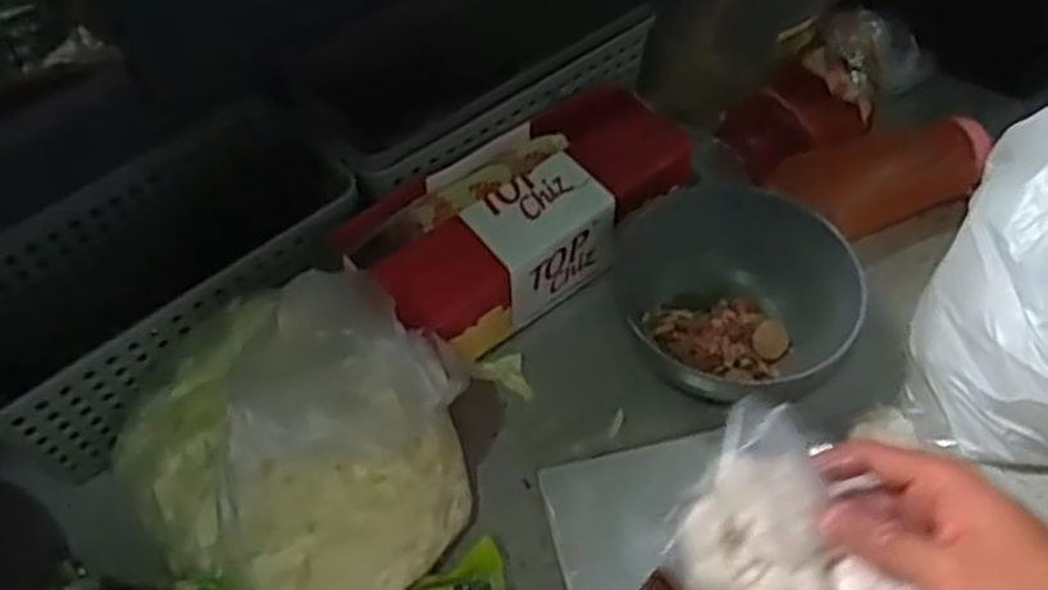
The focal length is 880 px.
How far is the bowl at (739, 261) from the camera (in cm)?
60.9
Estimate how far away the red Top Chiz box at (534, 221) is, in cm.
65.2
